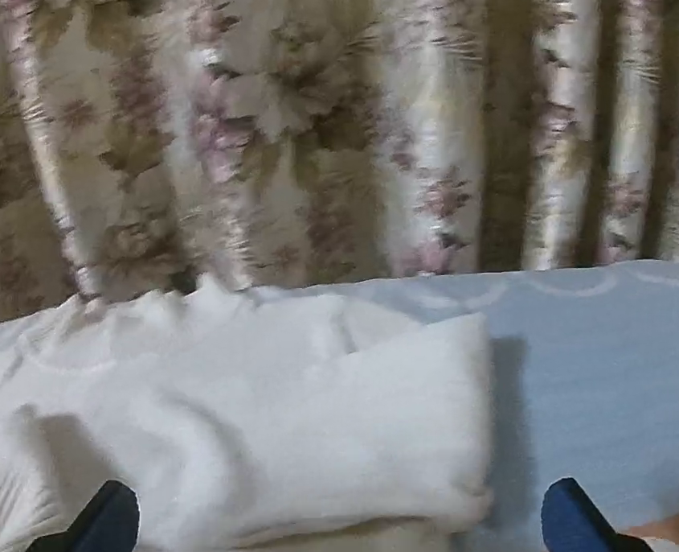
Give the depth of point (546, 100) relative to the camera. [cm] That's 45.3 centimeters.
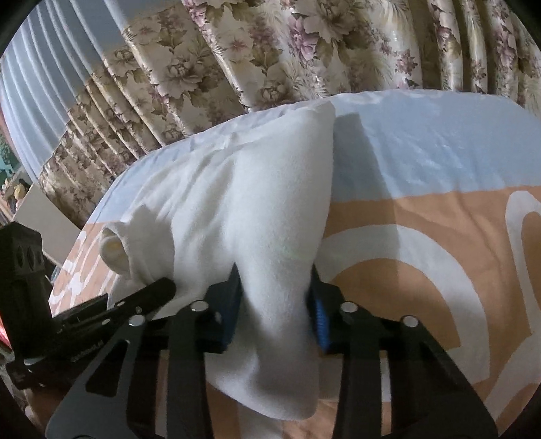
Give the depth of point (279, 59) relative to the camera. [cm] That's 45.3 centimeters.
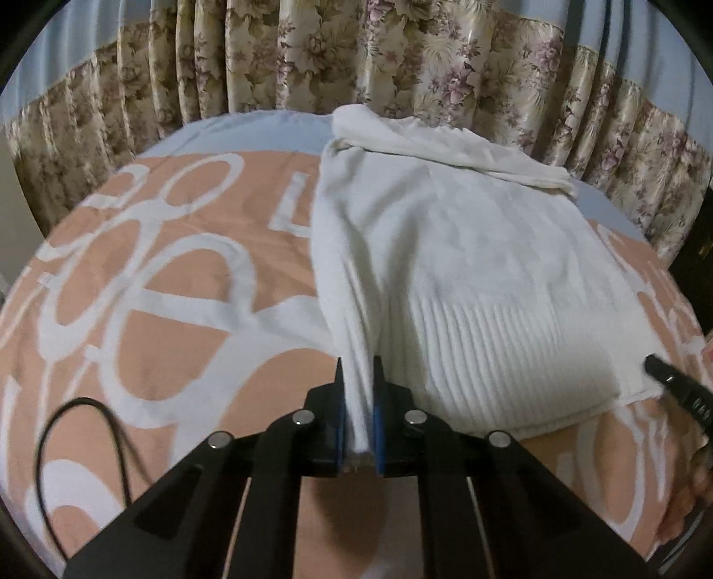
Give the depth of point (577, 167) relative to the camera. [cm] That's 54.8 centimeters.
